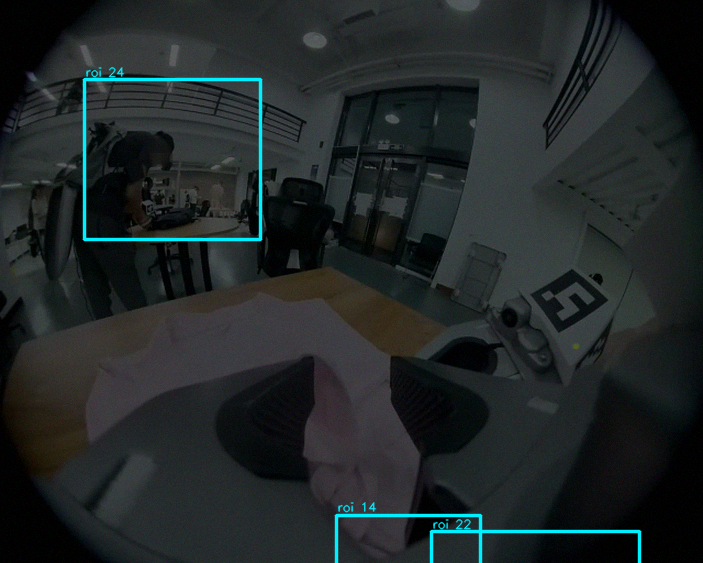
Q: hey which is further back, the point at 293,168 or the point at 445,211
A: The point at 293,168 is deeper.
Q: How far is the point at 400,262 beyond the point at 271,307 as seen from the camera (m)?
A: Close to 3.40 metres.
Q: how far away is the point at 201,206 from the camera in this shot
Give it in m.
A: Estimated at 3.31 metres.
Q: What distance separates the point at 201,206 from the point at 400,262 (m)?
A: It's about 5.33 metres.
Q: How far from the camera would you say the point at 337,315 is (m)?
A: It's 0.40 metres away.
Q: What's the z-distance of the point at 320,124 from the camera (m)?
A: Its depth is about 3.84 metres.
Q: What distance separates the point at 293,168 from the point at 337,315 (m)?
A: Looks like 5.98 metres.
